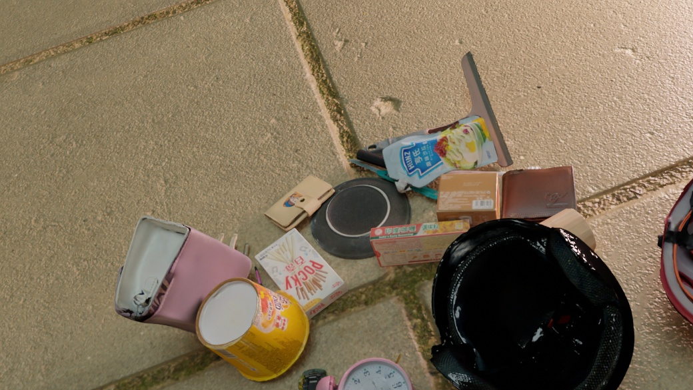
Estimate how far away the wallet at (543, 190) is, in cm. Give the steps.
Endpoints: (501, 193), (575, 193)
Physical size ~ 12.2 cm
Size in pixels = 575 - 501 = 74 px
Focal length ~ 610 px
Depth = focal length * physical size / size in pixels = 610 * 12.2 / 74 = 100.6 cm
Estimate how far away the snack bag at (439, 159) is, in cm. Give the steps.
Endpoints: (386, 171), (491, 135)
Physical size ~ 19.3 cm
Size in pixels = sqrt((491 - 386)**2 + (171 - 135)**2) = 111 px
Depth = focal length * physical size / size in pixels = 610 * 19.3 / 111 = 106.1 cm
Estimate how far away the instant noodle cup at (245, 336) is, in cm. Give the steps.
Endpoints: (210, 291), (298, 359)
Physical size ~ 16.3 cm
Size in pixels = sqrt((298 - 210)**2 + (359 - 291)**2) = 111 px
Depth = focal length * physical size / size in pixels = 610 * 16.3 / 111 = 89.6 cm
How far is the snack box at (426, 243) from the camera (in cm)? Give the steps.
Endpoints: (370, 237), (470, 228)
Physical size ~ 15.9 cm
Size in pixels = sqrt((470 - 370)**2 + (237 - 228)**2) = 100 px
Depth = focal length * physical size / size in pixels = 610 * 15.9 / 100 = 97.0 cm
